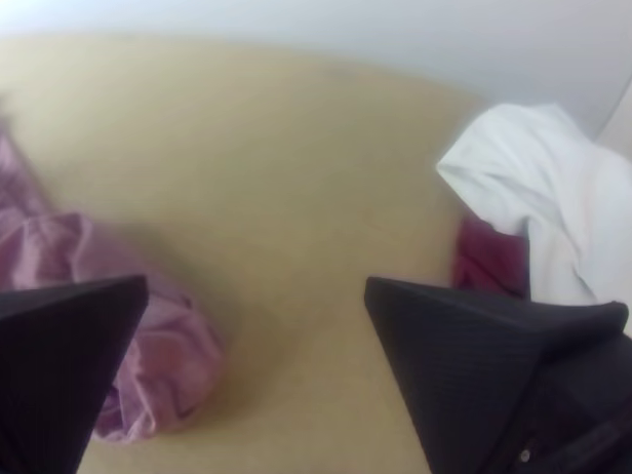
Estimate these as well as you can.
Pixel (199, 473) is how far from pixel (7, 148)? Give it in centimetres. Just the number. 33.7
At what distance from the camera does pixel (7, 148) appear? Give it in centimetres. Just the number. 24.1
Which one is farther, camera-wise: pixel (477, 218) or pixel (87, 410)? pixel (477, 218)
